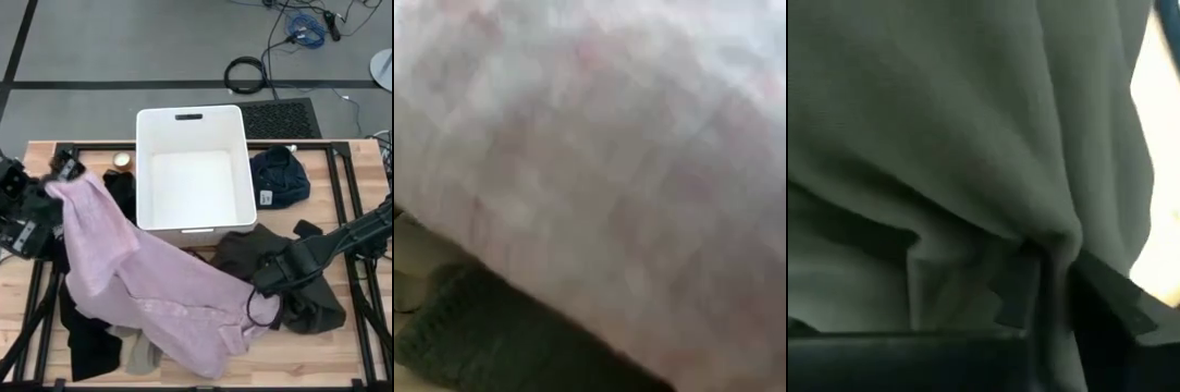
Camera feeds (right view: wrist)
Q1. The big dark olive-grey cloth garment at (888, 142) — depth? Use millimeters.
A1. 113 millimeters

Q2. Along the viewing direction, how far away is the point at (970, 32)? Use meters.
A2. 0.104 meters

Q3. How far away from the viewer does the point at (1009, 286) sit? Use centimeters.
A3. 7.5 centimeters

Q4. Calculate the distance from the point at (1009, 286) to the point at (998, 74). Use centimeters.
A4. 6.3 centimeters

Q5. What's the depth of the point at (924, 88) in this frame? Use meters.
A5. 0.106 meters

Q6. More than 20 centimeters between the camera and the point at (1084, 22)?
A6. Nope

